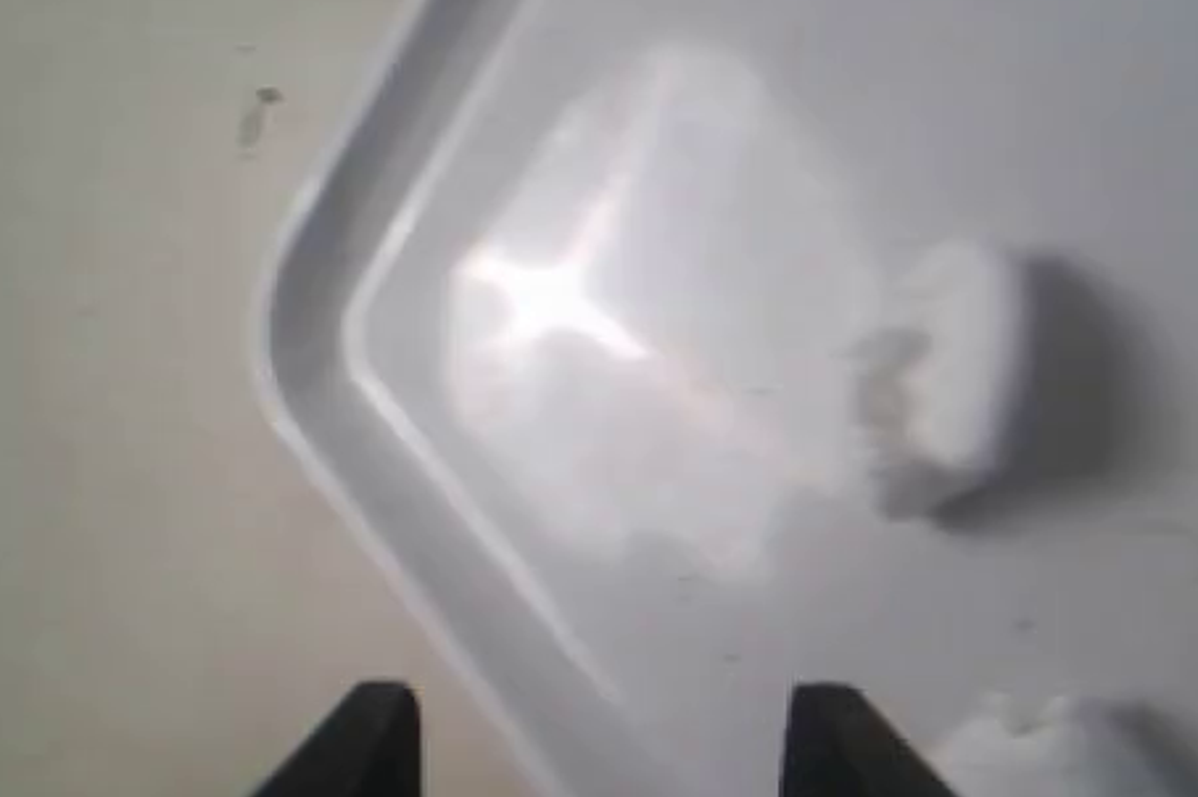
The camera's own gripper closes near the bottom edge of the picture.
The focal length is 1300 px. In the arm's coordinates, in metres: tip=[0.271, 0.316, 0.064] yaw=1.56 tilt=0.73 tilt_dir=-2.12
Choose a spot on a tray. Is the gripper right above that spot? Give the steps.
Tray: pixel (687, 96)
Where the gripper would land: (932, 663)
Offset right in the picture ≈ -0.043 m
Offset up in the picture ≈ 0.085 m
Picture right, in the arm's axes = (cos(yaw), sin(yaw)) = (cos(1.56), sin(1.56)) = (0.011, 1.000)
Picture up, in the arm's axes = (-sin(yaw), cos(yaw)) = (-1.000, 0.011)
Move = offset right * picture right + offset up * picture up = -0.043 * (0.011, 1.000) + 0.085 * (-1.000, 0.011) = (-0.085, -0.042) m
Goal = tip + move = (0.271, 0.316) + (-0.085, -0.042) = (0.186, 0.274) m
Length of the move = sqrt((-0.085)^2 + (-0.042)^2) = 0.095 m
Lined up (within 0.02 m)? 0.095 >= 0.02, so no
